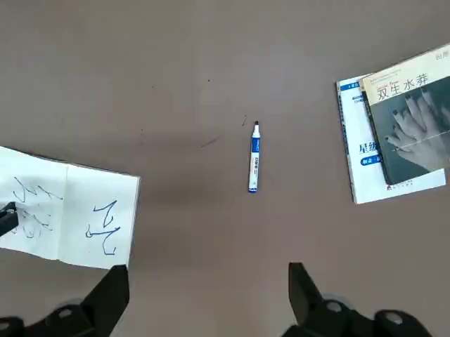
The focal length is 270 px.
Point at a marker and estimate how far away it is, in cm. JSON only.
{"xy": [254, 158], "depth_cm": 51.2}
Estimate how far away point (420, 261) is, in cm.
56.5
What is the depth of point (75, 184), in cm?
53.2
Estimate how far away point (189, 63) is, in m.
0.49
